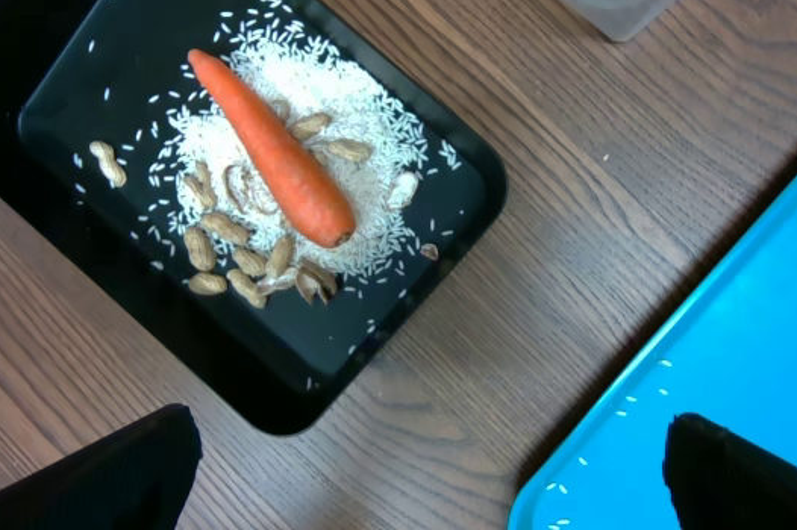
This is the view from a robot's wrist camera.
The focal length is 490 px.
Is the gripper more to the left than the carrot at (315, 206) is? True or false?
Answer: False
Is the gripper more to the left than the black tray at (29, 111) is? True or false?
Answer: False
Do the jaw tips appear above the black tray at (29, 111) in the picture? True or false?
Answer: False
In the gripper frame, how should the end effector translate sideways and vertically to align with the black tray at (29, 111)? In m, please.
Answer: 0.239 left and 0.024 up
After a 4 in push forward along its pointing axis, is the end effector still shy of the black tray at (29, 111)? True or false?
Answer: True
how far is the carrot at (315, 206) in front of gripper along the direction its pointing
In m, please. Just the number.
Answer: 0.153
